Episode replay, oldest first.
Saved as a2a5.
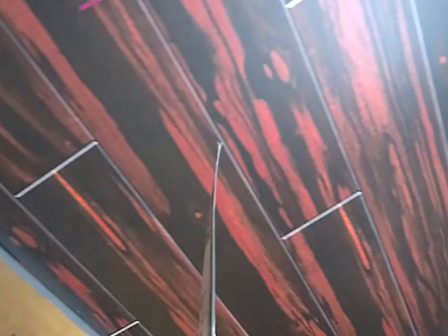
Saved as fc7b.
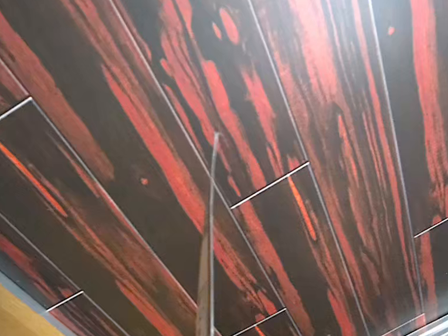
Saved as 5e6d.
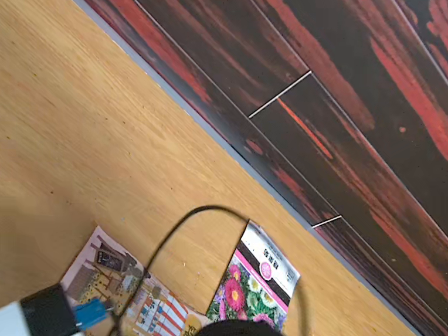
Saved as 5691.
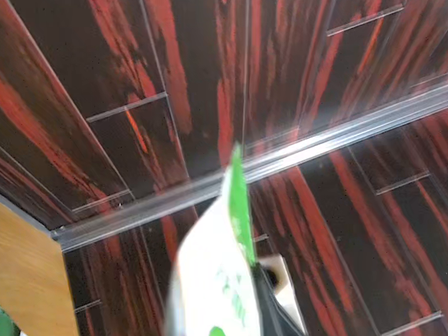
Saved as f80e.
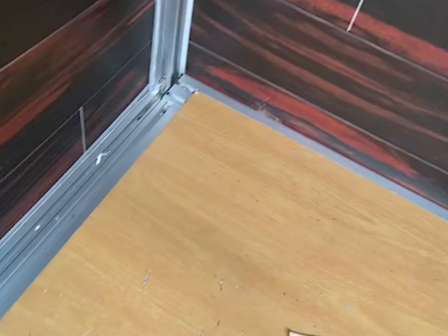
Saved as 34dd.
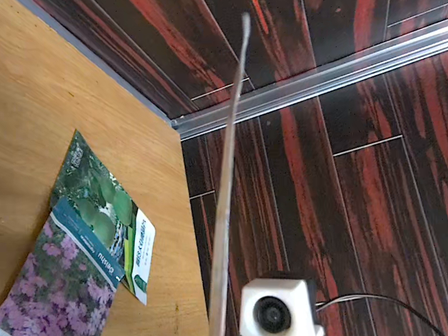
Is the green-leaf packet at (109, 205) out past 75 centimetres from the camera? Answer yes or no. no
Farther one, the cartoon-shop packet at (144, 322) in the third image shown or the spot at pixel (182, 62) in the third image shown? the spot at pixel (182, 62) in the third image shown
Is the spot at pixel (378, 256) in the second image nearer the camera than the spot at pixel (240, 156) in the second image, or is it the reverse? the spot at pixel (240, 156) in the second image
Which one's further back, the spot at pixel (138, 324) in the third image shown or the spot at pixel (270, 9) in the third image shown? the spot at pixel (270, 9) in the third image shown
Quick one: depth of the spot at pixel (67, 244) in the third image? 35.8 centimetres
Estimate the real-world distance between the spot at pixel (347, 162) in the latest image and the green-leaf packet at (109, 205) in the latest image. 41.6 centimetres
